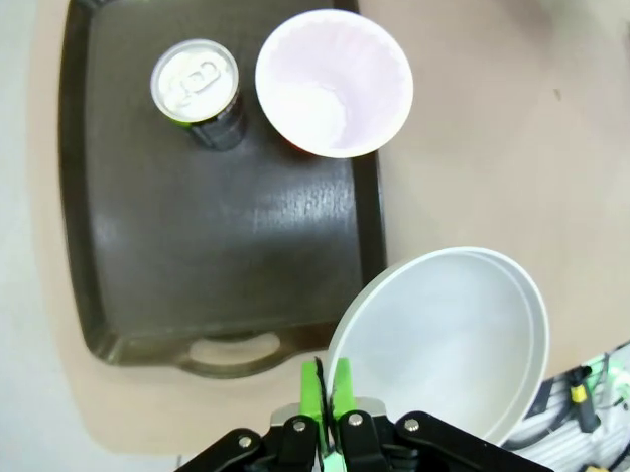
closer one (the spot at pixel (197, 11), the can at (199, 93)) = The can at (199, 93).
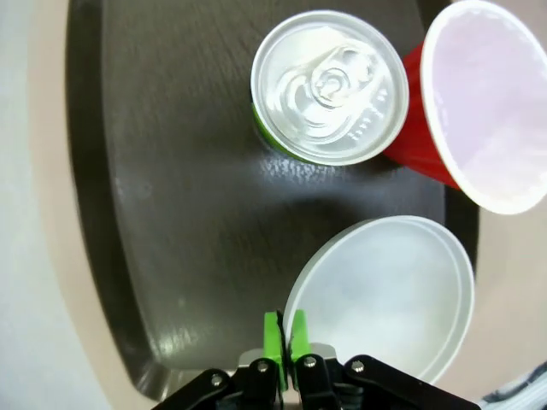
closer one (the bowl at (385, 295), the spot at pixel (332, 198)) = The bowl at (385, 295).
